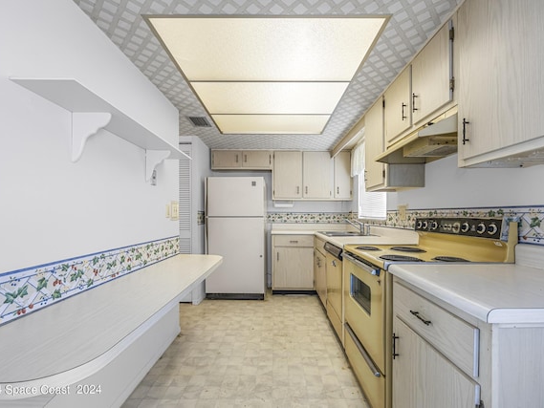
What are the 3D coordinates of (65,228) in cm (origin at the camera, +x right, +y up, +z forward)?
(-92, -11, 122)

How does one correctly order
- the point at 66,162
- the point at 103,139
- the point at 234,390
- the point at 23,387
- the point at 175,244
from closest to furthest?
1. the point at 23,387
2. the point at 66,162
3. the point at 103,139
4. the point at 234,390
5. the point at 175,244

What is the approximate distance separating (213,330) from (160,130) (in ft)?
6.39

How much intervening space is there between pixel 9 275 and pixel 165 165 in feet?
4.91

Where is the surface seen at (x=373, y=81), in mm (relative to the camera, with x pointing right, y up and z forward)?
(759, 916, 2054)

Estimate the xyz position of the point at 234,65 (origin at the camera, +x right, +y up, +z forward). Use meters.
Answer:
(-0.24, 0.90, 1.79)

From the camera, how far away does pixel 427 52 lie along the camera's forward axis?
5.14ft

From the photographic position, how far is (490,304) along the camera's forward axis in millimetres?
768

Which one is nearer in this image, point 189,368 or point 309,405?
point 309,405

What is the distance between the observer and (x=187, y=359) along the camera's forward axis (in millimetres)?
2188

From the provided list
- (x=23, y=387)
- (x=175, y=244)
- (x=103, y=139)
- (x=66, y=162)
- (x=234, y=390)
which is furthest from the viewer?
(x=175, y=244)

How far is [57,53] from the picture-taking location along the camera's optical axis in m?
1.20

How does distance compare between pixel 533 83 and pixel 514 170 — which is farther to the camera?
pixel 514 170

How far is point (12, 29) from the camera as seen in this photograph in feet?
3.25

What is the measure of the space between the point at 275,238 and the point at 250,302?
0.91 m

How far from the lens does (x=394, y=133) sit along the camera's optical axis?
6.58ft

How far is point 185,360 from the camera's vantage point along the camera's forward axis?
217cm

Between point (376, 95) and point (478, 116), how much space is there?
125cm

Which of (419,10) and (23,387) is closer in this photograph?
(23,387)

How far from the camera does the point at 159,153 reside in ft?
6.49

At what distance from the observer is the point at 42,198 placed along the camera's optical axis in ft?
3.63

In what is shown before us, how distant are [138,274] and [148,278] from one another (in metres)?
0.17

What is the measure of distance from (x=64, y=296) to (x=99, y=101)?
33.2 inches
